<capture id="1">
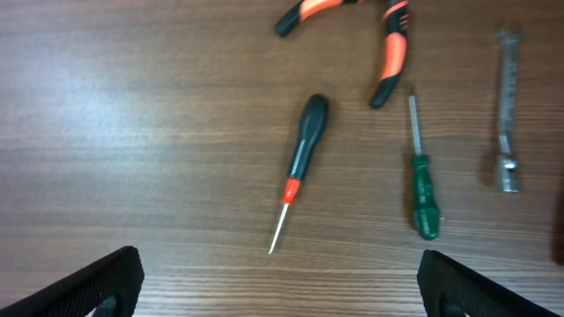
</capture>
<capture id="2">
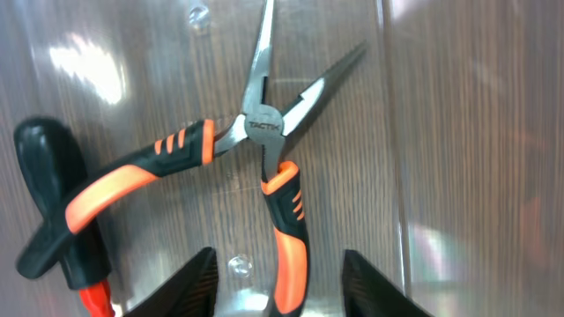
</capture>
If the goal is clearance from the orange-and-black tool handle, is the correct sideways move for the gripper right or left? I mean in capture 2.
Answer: right
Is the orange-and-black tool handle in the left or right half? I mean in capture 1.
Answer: right
